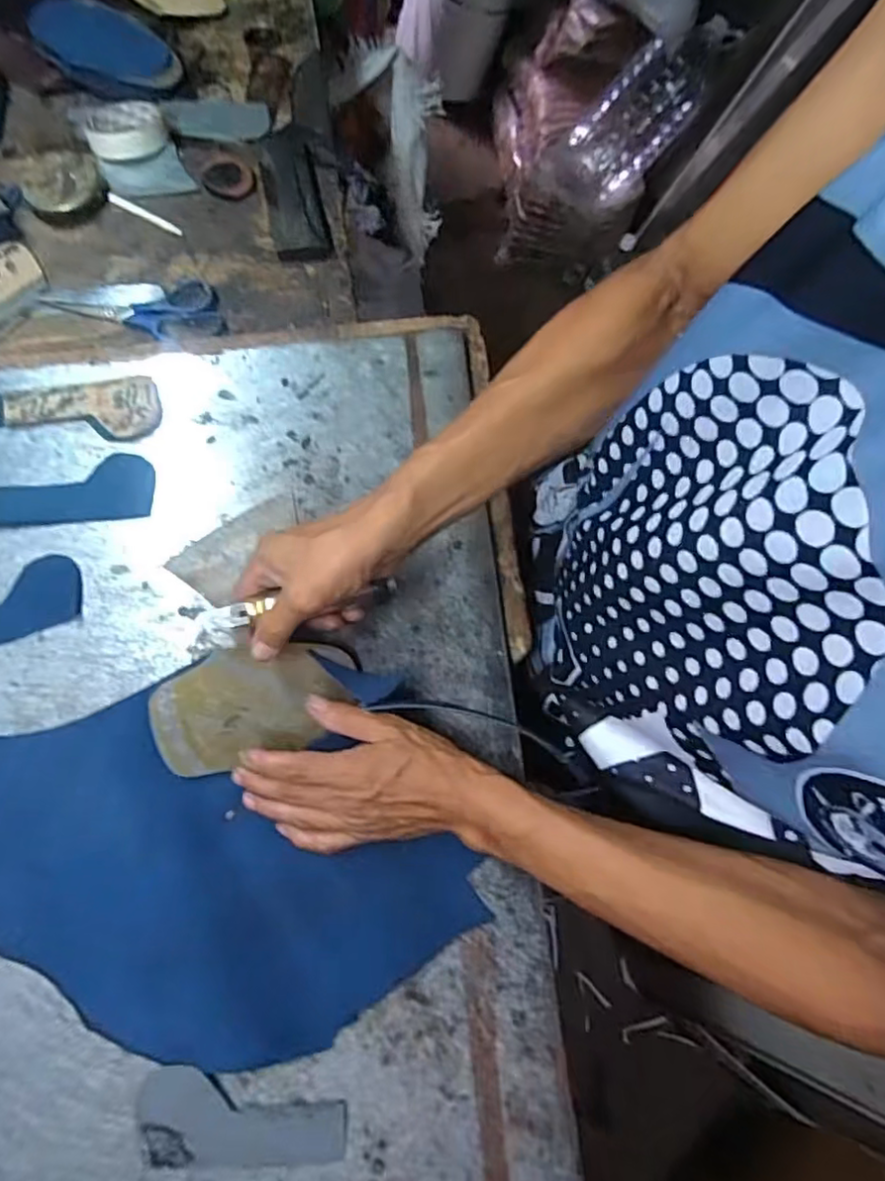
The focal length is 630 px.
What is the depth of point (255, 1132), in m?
0.394
